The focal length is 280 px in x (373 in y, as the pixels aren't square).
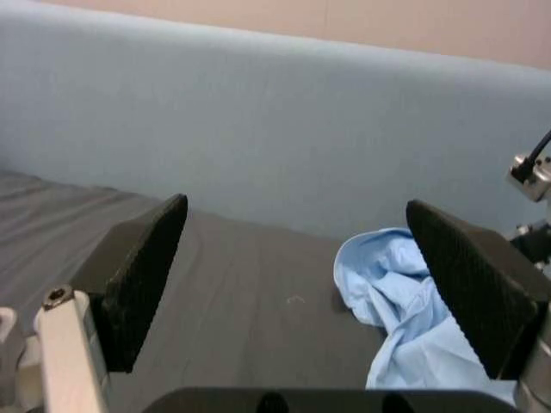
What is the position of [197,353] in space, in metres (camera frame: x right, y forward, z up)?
(-0.104, 0.383, -0.149)

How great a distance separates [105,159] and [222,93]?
1.210ft

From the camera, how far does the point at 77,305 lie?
7.0 cm

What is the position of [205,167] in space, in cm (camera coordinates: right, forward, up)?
(-18.3, 75.3, 8.4)

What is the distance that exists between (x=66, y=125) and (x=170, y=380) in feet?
2.297

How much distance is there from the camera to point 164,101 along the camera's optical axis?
0.727m

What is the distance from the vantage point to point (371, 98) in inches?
26.53

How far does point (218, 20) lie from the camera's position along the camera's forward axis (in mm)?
804

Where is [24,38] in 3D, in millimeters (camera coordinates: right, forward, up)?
(-658, 734, 339)

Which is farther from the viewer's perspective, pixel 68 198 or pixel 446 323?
pixel 68 198

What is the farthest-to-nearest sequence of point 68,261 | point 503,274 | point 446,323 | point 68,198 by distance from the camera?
point 68,198 → point 68,261 → point 446,323 → point 503,274

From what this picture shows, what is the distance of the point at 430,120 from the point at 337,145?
224 millimetres

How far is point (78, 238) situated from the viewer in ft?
1.749

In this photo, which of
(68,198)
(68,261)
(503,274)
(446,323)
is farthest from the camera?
(68,198)

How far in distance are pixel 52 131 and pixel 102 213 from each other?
12.91 inches

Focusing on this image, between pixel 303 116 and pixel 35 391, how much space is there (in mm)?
677

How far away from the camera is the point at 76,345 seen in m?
0.061

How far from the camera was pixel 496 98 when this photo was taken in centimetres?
64.3

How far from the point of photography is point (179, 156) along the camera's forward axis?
0.754m

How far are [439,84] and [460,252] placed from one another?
2.247 ft

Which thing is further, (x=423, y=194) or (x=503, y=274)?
(x=423, y=194)

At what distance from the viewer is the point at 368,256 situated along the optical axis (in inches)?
19.88

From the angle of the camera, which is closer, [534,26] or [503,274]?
[503,274]
